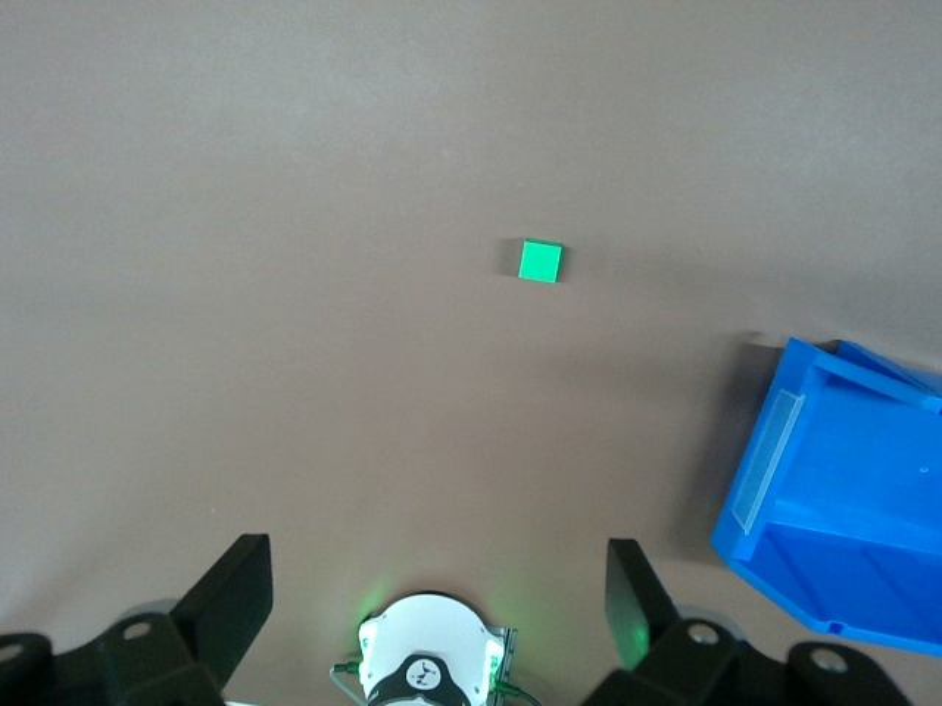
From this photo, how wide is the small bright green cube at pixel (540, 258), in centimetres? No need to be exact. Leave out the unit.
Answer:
4
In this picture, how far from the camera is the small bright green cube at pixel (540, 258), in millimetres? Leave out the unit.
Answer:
539
